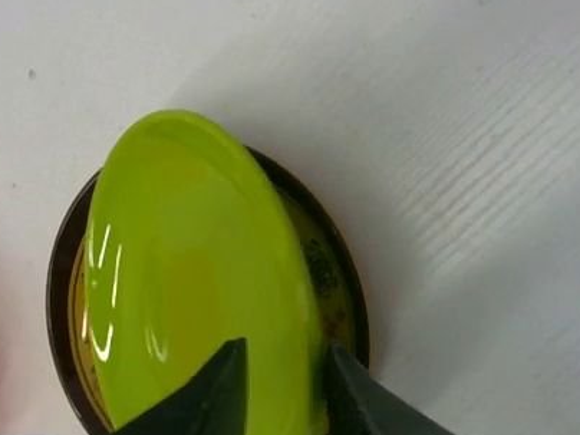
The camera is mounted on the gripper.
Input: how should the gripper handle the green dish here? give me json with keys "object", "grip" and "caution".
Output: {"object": "green dish", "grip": "pinch the rim firmly but gently", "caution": "the surface is glossy and may slip, so move slowly and avoid knocking the plate underneath"}
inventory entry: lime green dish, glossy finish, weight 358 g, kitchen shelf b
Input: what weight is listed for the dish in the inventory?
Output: 358 g
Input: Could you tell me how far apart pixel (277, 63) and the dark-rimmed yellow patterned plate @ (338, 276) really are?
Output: about 3.3 inches
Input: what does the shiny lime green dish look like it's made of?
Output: it looks like smooth, glossy plastic, though it could be a glazed material.
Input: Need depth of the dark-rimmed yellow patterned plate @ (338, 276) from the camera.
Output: about 7.7 inches
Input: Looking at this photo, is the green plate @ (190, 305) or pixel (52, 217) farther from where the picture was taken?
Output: pixel (52, 217)
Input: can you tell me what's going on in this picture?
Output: a dark gripper is at the edge of a shiny lime green dish, which is tilted over a dark-rimmed patterned plate on a pale surface.
